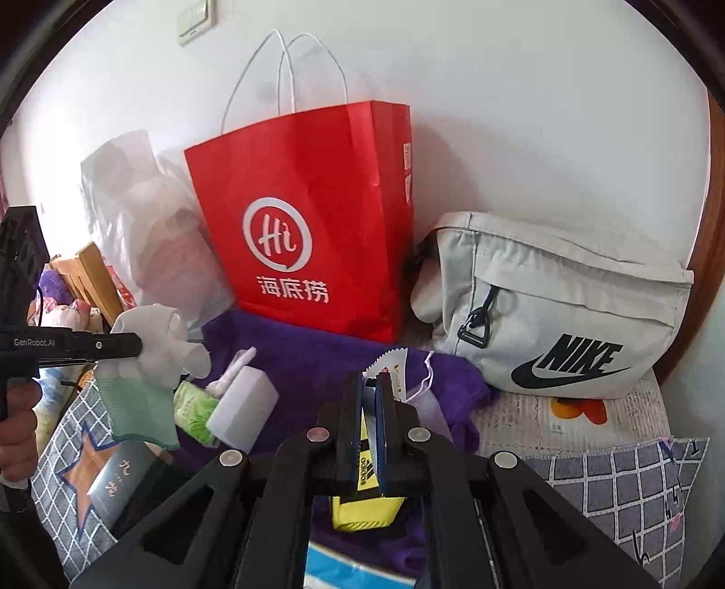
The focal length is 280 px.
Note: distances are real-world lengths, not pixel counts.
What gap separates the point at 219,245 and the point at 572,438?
0.469 metres

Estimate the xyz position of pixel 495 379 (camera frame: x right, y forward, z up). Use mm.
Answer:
(133, 264, -75)

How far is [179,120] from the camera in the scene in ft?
1.026

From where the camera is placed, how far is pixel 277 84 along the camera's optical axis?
0.263 m

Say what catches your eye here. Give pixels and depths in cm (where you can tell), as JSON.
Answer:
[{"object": "white block", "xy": [247, 408], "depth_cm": 23.6}, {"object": "grey Nike bag", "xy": [558, 308], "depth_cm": 20.9}, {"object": "small white snack packet", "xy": [393, 367]}]

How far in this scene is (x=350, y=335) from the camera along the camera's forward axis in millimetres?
322

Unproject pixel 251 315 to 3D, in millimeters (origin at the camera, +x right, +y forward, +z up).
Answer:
(-160, 360, -10)

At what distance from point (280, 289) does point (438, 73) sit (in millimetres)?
315

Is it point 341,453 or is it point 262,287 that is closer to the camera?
point 341,453

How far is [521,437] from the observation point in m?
0.231

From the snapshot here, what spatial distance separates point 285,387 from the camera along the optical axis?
304 mm

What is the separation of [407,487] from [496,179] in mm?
329

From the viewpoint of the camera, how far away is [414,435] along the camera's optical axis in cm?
7.5

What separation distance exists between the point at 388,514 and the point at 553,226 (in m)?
0.358

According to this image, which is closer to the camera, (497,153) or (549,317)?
(549,317)

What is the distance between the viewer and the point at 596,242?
0.205 metres

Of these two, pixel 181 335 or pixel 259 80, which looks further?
pixel 259 80

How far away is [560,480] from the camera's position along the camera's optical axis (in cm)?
18.4
